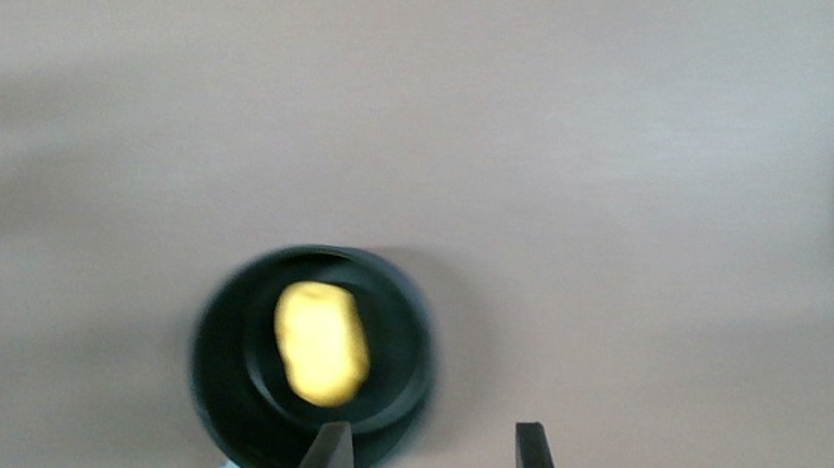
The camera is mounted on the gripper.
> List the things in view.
A yellow potato-like object in a dark round container, and two gripper fingertips, over a plain grey surface.
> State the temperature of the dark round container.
Can't tell from the photo.
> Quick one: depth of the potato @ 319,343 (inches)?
16.6
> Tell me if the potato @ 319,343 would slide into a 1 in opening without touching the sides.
no
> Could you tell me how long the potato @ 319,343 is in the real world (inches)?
3.9
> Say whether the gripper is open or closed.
The gripper is open, with its two fingers apart.
